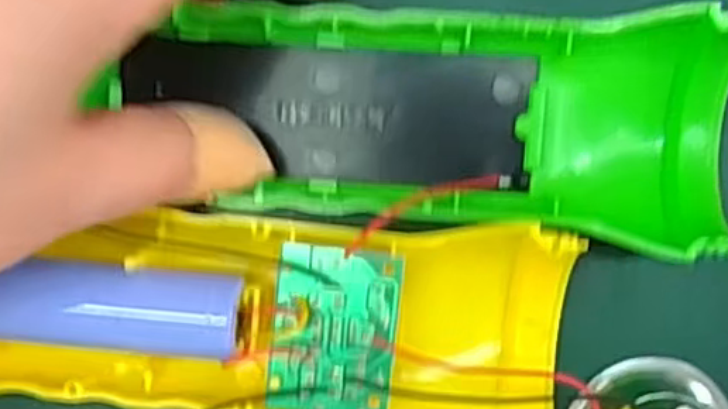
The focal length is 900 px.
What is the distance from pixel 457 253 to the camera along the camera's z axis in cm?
20.2

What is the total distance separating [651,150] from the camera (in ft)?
0.688

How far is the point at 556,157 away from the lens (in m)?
0.204

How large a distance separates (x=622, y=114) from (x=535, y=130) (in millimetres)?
23

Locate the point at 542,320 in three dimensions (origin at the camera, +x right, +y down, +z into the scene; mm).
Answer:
(42, 27, 208)

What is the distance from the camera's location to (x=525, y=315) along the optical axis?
8.18 inches

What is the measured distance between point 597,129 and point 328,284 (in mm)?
73

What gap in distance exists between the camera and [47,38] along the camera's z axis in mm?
126

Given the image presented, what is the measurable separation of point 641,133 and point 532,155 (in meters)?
0.029

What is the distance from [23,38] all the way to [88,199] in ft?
0.125

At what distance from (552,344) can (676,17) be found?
7.8 cm

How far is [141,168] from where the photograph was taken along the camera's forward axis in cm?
16.4

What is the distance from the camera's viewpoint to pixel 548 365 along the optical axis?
0.682ft

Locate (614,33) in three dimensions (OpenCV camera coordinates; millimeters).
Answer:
(53, -36, 188)

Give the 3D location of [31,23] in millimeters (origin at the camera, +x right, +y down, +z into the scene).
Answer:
(-43, -24, 123)

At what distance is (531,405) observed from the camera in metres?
0.203

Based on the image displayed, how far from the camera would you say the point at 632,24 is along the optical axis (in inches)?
7.35
